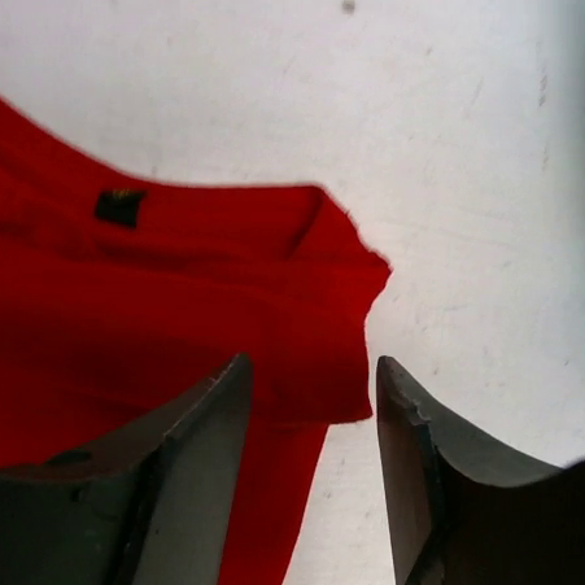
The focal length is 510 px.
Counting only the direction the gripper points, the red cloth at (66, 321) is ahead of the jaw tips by 4 centimeters.
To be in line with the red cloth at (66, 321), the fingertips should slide 10 centimeters to the left.
